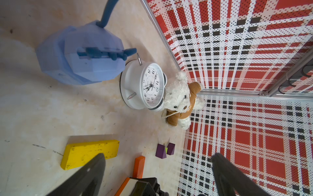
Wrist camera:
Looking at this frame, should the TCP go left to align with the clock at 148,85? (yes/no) yes
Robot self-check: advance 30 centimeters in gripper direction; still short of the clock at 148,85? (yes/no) no
